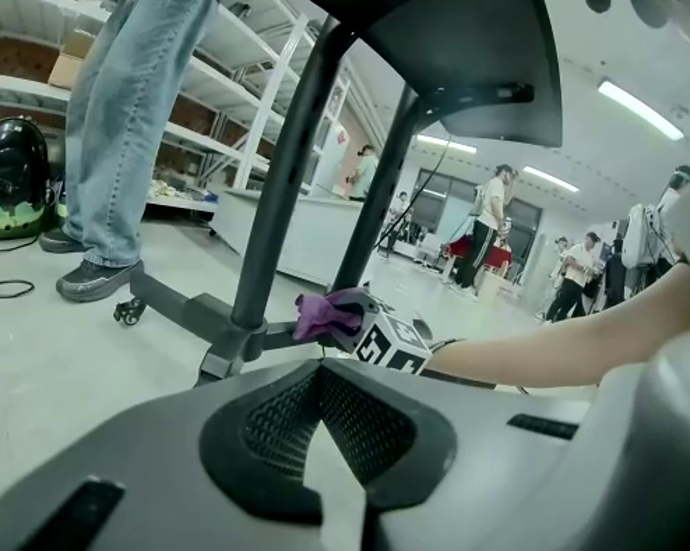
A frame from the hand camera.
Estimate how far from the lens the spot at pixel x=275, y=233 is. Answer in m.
0.26m
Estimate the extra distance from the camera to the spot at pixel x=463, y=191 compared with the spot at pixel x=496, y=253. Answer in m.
2.29m
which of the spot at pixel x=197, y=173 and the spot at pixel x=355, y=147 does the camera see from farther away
the spot at pixel x=355, y=147
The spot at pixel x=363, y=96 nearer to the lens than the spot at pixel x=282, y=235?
no
